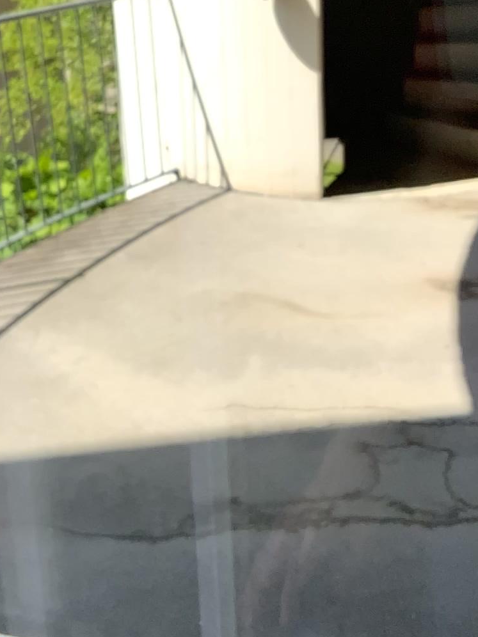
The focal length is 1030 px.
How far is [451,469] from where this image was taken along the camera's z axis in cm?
120

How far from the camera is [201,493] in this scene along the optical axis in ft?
5.82

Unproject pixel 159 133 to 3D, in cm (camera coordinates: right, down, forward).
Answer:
(-8, -19, 107)

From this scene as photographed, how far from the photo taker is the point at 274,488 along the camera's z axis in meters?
2.08

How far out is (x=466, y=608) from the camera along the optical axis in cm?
140

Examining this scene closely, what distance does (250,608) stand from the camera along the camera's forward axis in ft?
7.27

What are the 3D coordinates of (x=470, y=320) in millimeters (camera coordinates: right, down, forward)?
(256, 2, 1158)

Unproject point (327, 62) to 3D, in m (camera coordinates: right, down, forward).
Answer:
(0.20, -0.57, 2.25)

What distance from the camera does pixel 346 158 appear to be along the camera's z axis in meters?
2.28

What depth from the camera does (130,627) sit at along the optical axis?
2.19m

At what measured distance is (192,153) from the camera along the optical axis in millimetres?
1119

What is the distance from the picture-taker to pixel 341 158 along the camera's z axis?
2278mm
